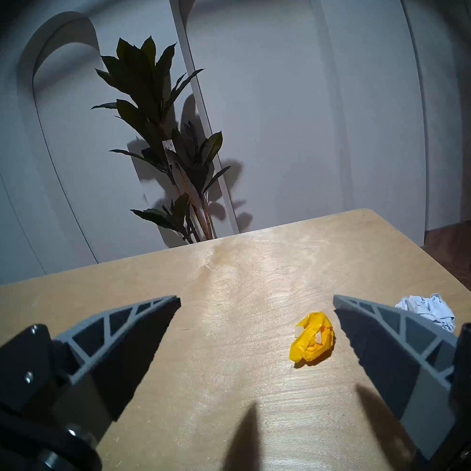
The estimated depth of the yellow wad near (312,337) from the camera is 19 cm.
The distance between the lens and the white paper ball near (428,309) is 19 cm.
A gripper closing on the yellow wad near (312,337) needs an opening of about 4 cm.
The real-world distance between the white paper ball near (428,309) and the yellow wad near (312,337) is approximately 11 cm.
